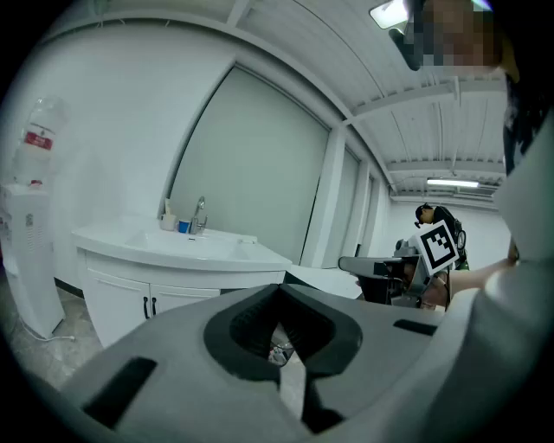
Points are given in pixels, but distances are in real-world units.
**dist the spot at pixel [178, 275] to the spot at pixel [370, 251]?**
11.4 feet.

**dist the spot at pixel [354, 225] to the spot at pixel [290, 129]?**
6.2 feet.

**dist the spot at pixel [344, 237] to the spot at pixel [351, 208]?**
1.9 feet.

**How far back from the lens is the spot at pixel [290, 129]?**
4.3 feet.

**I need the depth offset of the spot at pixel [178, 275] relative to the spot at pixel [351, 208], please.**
-6.0 feet.

